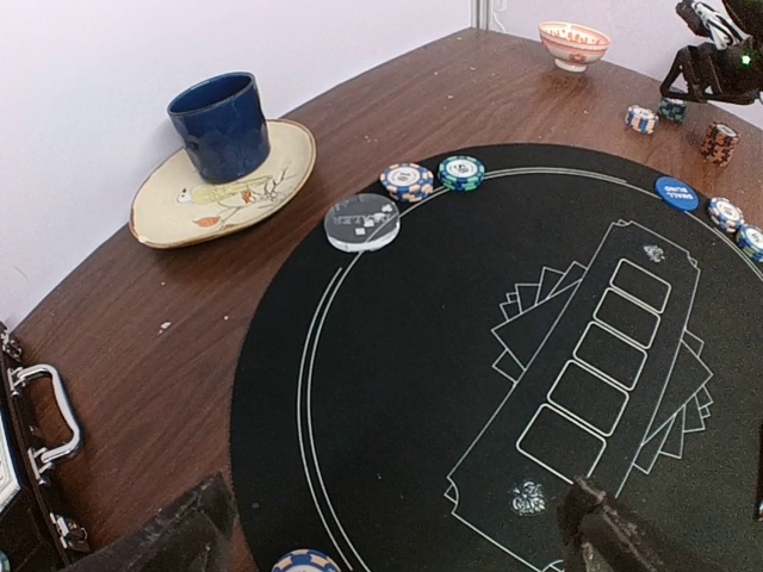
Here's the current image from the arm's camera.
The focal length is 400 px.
<question>In the wrist camera image, does the gripper need to move up or down to point straight at the cream bird-painted plate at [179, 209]? Reply in plain English.</question>
<answer>Up, toward the cream bird-painted plate.</answer>
<question>how far forward along the gripper's pointing direction is the dark blue mug relative to the finger tips
Round it. Reply in plain English.</question>
<answer>Approx. 11 inches.</answer>
<question>wrist camera: gripper needs up or down to point at the dark blue mug? Reply in plain English.</question>
<answer>I'd say up.</answer>
<question>Where's the dark blue mug relative to the claw, left or right? Reply in plain English.</question>
<answer>From what I can see, left.</answer>
<question>move needed by the fingertips to reach the blue chip at [676, 193], gripper frame
Round it. Reply in plain English.</question>
<answer>Travel 11 inches to the right, 2 inches up and 11 inches forward.</answer>
<question>How far does the TCP still need to travel forward to reach the level of the cream bird-painted plate? Round it. Reply in plain English.</question>
<answer>11 inches from the fingertips.</answer>
<question>State whether the cream bird-painted plate appears left or right of the gripper. Reply in plain English.</question>
<answer>Going by the photo, left.</answer>
